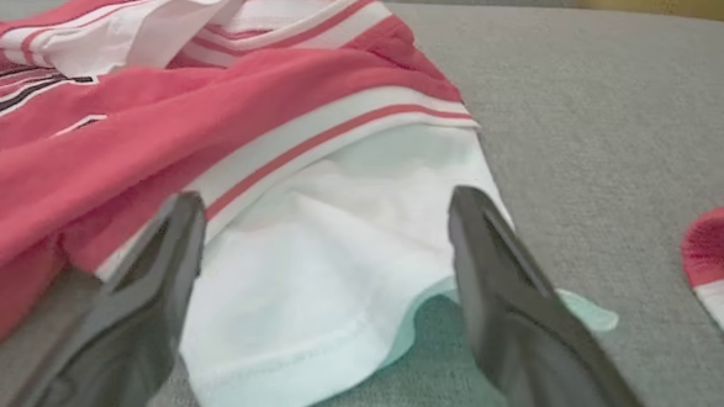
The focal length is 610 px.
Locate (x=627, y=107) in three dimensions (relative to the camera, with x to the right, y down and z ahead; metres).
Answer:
(0.121, -0.044, 0.284)

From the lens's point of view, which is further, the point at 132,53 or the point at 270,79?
the point at 132,53

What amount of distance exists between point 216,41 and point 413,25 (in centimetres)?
14.8

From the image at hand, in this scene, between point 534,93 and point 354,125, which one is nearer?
point 354,125

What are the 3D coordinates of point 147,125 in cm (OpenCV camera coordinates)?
(-6.6, -2.4, 18.2)

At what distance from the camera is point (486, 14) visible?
1.259ft

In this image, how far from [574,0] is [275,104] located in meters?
0.468

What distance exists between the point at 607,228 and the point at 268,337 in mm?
125

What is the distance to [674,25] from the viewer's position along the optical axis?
15.32 inches

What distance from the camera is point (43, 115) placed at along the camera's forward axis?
213mm

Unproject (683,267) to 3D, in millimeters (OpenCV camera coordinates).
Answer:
(102, 20, 201)

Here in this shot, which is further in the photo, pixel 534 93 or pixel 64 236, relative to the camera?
pixel 534 93

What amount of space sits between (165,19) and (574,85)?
0.630ft

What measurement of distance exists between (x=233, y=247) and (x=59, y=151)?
0.059m

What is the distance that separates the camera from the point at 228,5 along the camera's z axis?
0.240 metres

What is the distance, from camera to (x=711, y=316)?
0.193 m

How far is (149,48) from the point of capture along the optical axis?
0.782 feet

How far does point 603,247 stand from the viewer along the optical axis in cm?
21.1

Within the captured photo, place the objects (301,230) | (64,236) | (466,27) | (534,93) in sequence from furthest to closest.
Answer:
(466,27) > (534,93) > (301,230) > (64,236)

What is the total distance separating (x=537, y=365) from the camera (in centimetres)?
7.8

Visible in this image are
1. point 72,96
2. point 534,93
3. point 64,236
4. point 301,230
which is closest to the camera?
point 64,236

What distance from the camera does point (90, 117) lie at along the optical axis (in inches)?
8.47

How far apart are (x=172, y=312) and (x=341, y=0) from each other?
0.574 ft
